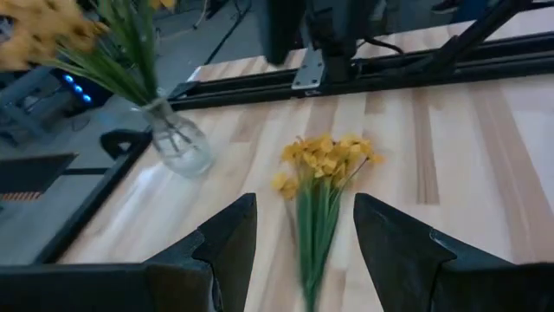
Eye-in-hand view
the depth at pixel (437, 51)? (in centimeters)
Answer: 40.1
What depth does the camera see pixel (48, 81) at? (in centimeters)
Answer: 278.5
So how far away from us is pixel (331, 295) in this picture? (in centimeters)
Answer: 26.0
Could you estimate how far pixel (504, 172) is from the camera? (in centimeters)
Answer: 29.1
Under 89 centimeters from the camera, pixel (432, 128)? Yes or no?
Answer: yes
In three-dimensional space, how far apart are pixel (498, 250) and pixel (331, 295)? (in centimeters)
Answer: 15.2
